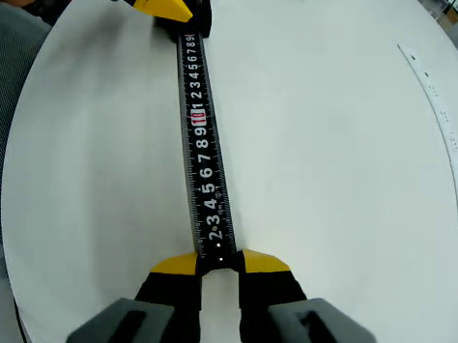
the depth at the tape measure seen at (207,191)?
It's about 11.8 centimetres away.
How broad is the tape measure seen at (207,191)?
I'd estimate 2.2 centimetres.
